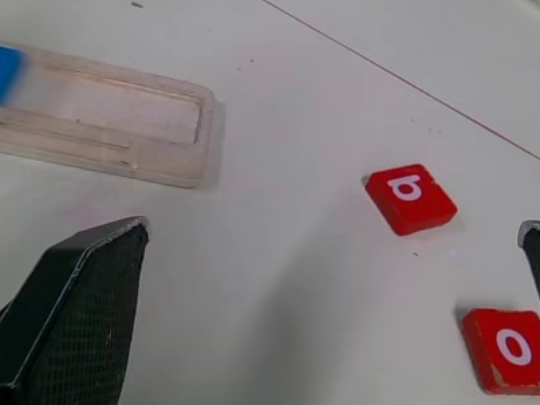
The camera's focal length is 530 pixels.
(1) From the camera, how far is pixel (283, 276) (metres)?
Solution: Approximately 0.206 metres
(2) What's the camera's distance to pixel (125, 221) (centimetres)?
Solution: Approximately 10.1 centimetres
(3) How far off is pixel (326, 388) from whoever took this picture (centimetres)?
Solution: Approximately 18.2 centimetres
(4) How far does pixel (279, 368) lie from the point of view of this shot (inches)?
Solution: Approximately 7.1 inches
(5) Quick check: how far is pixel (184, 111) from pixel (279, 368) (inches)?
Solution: Approximately 5.0 inches
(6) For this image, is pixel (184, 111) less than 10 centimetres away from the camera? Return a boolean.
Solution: False
